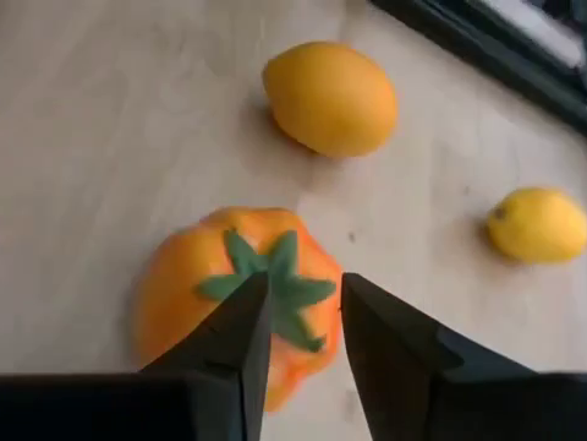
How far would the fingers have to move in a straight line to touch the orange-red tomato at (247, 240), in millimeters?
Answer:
My estimate: 33 millimeters.
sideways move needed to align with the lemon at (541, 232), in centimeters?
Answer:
16 centimeters to the right, roughly.
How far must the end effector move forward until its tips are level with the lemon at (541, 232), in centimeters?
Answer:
The lemon at (541, 232): 14 centimeters.
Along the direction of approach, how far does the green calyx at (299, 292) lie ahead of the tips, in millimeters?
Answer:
About 14 millimeters.
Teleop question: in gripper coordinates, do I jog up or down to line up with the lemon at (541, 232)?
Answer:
It's down in the gripper's frame.
